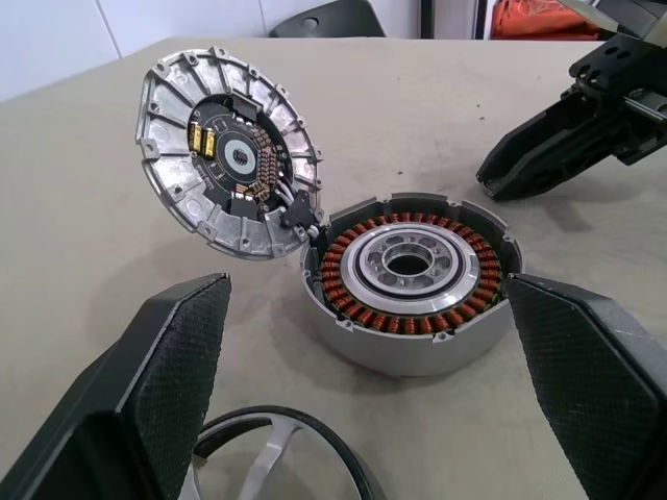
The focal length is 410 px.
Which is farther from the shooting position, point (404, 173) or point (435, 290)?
point (404, 173)

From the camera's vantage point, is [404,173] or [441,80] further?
[441,80]

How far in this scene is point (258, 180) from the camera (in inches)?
7.19

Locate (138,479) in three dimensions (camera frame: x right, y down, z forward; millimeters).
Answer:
(-29, 34, 61)

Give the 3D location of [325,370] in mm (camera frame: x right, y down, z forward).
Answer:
(-3, 50, 175)

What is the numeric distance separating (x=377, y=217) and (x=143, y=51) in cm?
68.2

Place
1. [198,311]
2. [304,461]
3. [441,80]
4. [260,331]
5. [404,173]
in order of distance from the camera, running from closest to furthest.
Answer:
[198,311], [304,461], [260,331], [404,173], [441,80]

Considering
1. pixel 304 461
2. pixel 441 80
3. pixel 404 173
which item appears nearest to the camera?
pixel 304 461

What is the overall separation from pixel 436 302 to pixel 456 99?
0.897 ft

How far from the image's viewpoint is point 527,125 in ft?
0.818

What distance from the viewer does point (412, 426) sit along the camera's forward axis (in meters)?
0.151

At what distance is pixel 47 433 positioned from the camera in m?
0.055

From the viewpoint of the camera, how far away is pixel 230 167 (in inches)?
6.81

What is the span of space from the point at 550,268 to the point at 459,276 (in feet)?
0.200

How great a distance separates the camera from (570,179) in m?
0.258

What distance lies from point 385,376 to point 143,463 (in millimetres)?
121

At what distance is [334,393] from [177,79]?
13.7cm

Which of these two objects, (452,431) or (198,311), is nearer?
(198,311)

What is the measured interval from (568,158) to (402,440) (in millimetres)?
180

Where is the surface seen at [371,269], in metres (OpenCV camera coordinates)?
(0.017, 0.008, 0.181)

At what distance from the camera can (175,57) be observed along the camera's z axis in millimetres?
158

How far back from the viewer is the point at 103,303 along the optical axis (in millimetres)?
221

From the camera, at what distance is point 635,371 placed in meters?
0.061
